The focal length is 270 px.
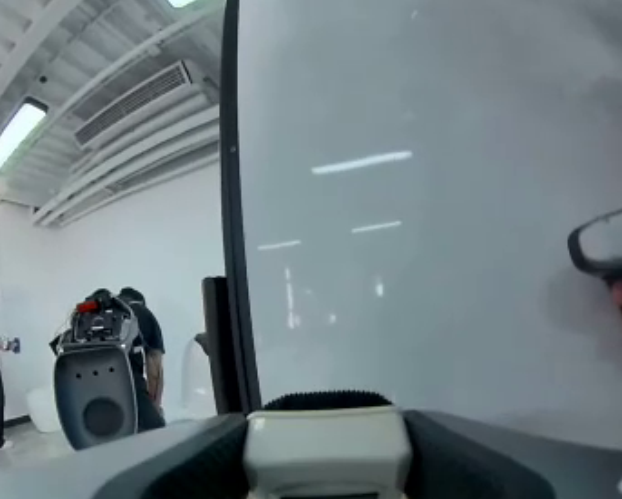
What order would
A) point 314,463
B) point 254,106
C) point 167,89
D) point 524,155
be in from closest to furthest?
point 314,463, point 524,155, point 254,106, point 167,89

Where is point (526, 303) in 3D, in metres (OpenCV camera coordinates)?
(0.165, 0.039, 0.174)

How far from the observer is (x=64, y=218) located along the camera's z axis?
234.7 centimetres

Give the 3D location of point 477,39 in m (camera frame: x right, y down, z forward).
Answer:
(0.156, -0.204, 0.204)

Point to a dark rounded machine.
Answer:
(97,394)

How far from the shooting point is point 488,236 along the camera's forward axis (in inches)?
7.40

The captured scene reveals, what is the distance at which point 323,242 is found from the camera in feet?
0.70

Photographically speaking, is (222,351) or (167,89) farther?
(167,89)

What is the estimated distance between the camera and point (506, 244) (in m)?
0.18

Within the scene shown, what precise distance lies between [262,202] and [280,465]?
0.636 ft

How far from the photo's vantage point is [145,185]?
217.9cm

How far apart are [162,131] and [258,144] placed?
201.3 centimetres

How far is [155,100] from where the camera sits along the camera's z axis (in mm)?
1602

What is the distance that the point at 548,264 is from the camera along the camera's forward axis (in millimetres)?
174

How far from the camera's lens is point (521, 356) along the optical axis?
17.0cm

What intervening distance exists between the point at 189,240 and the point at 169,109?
975mm

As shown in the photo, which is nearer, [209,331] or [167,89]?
[209,331]

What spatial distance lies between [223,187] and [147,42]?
6.217 ft
